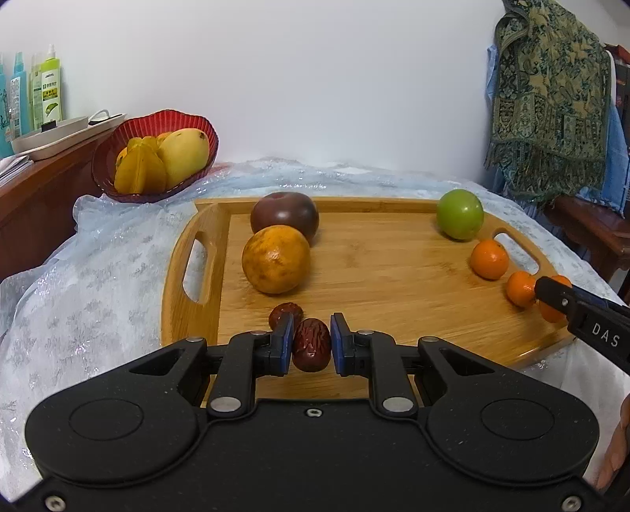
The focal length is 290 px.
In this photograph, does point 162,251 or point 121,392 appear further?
point 162,251

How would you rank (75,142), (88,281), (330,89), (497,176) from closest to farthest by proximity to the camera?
1. (88,281)
2. (75,142)
3. (330,89)
4. (497,176)

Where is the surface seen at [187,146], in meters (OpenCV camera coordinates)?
(-0.176, -0.142, 0.369)

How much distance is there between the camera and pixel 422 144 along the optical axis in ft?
2.26

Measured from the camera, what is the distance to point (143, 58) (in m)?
0.48

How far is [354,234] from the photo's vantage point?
31.3 centimetres

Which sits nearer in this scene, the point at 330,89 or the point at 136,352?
the point at 136,352

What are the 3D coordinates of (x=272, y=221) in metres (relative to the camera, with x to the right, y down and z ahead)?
(-0.036, -0.024, 0.259)

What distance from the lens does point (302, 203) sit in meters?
0.27

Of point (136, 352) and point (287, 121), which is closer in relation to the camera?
point (136, 352)

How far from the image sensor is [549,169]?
59.9cm

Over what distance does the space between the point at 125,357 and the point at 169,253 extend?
12.5 centimetres

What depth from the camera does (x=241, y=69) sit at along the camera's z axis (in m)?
0.54

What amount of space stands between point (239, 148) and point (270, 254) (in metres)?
0.51

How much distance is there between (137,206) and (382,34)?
2.019ft

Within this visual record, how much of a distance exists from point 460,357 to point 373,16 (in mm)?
705

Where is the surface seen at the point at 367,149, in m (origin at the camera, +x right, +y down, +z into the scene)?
(0.131, -0.241, 0.682)

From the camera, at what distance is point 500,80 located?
564mm

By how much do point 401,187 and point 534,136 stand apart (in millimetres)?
427

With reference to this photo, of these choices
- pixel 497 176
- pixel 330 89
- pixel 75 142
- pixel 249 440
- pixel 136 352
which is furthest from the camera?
pixel 497 176

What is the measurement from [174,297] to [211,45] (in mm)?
586

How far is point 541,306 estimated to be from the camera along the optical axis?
0.625ft

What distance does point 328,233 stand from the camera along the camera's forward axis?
312mm
